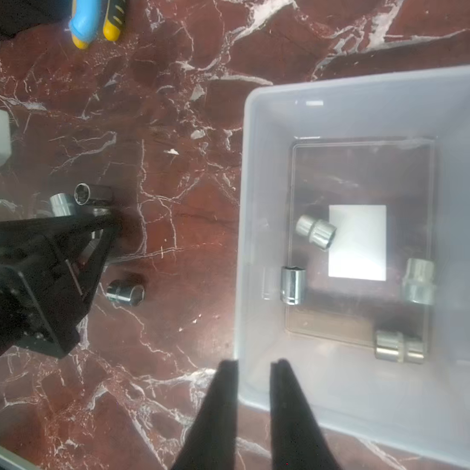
To line up with the small shiny socket at (127, 295), should the gripper sidestep left or right?
left
Horizontally, is the gripper to the left or right of the short socket at (314, 229) in the frame?
left
Determine whether a 20 centimetres forward translation of the gripper moves the fingertips beyond the point level with the small shiny socket at (127, 295).
yes
